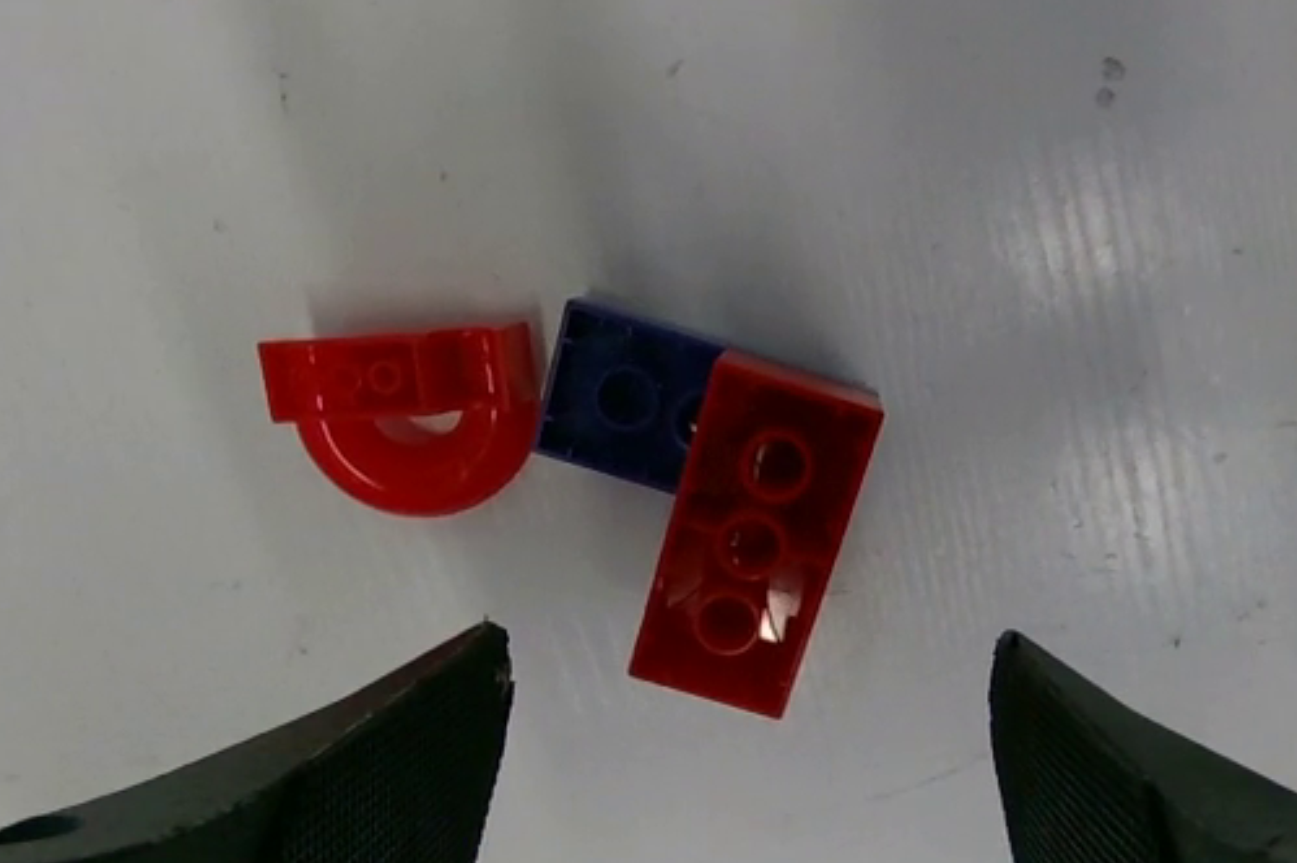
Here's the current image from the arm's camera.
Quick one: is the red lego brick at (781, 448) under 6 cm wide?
yes

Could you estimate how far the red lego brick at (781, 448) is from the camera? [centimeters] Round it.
19

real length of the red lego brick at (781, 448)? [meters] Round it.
0.07

